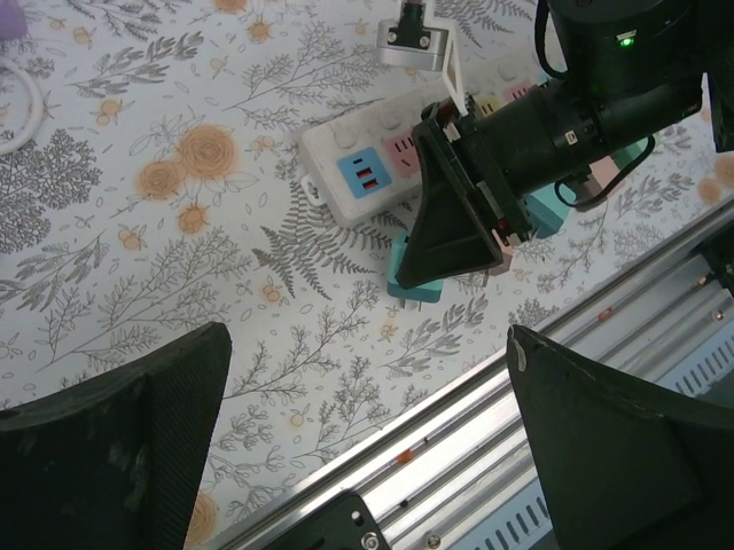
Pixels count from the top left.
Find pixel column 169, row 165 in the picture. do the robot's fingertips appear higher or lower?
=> lower
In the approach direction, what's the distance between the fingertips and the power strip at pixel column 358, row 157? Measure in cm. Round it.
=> 21cm
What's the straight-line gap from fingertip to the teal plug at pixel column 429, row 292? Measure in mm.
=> 197mm
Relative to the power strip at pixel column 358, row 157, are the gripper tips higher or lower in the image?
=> lower
